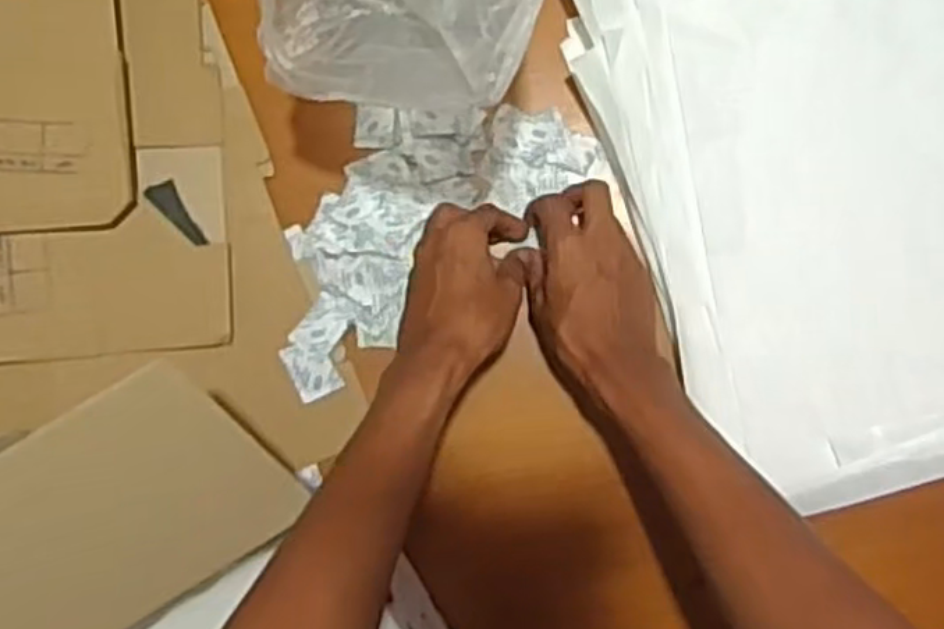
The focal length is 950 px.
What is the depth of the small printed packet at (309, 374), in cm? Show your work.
Opposite edges: (280, 358), (344, 358)
Real size ≈ 4.4 cm
Size in the image = 344 - 280 = 64 px
Depth = focal length · real size / size in the image = 950 · 4.4 / 64 = 65.3 cm
